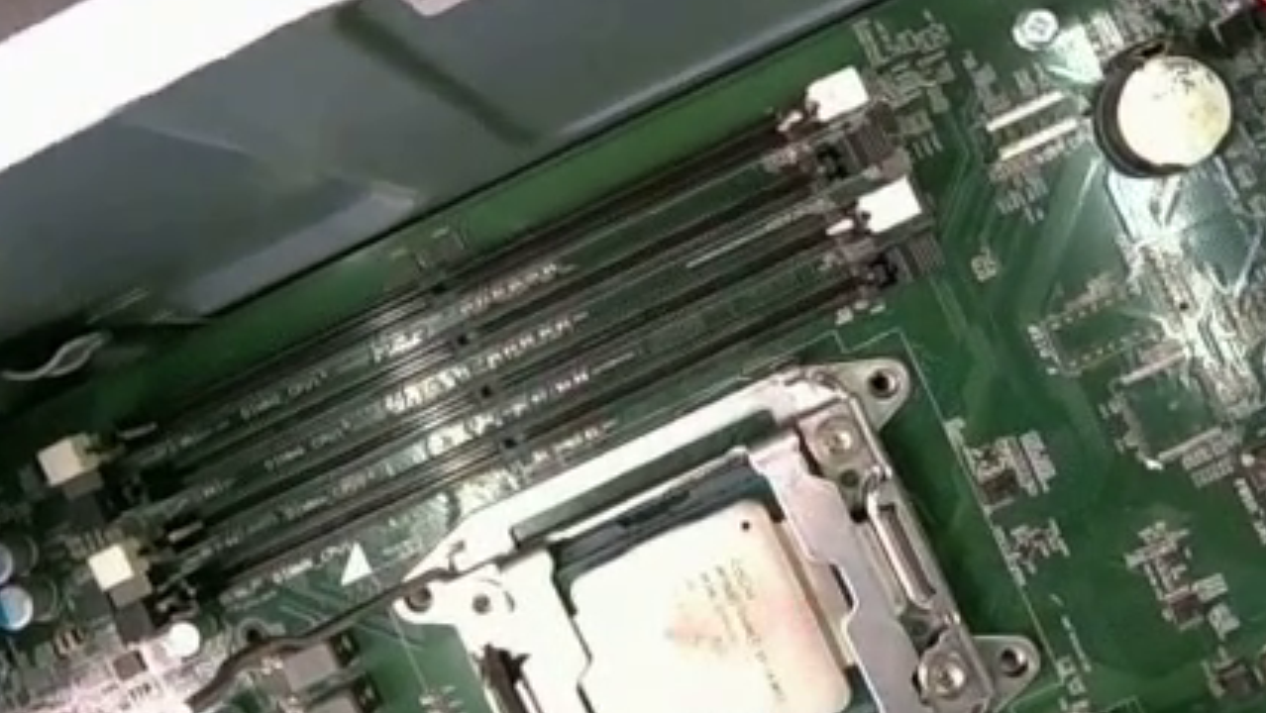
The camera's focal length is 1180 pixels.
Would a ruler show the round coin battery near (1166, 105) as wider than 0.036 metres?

No

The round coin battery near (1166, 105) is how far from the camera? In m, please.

0.206 metres

